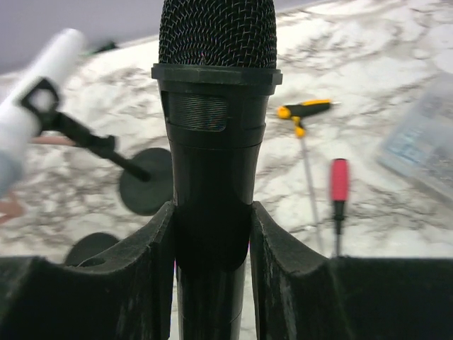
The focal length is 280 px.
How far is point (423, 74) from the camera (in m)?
0.391
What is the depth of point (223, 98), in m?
0.094
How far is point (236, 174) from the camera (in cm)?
11.0
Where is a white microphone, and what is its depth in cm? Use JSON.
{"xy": [55, 61], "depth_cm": 27.7}
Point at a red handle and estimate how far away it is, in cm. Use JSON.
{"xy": [340, 168], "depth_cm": 35.4}
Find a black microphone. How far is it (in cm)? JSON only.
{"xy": [216, 74], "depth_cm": 9.0}
